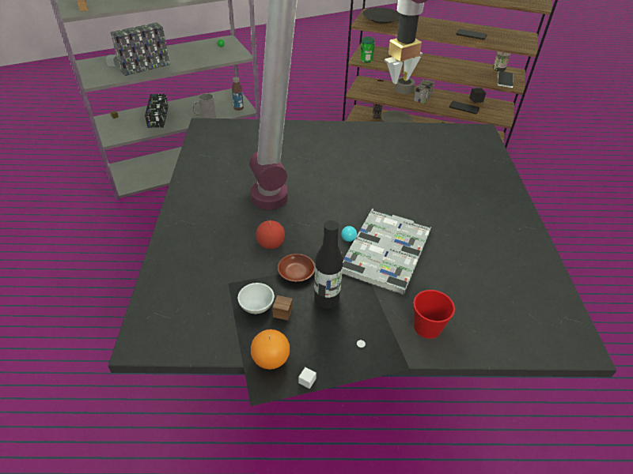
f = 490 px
(1) Which is closer to the camera if you compare pixel [69, 200] and the cube located at [307, 378]?
Solution: cube located at [307, 378]
(2) What distance separates the bowl located at [296, 267] from the camera? Report lengths in feet.
Solution: 4.0
(3) From the camera, how far is the ball located at [349, 234]? Report lengths in feet.
Solution: 4.1
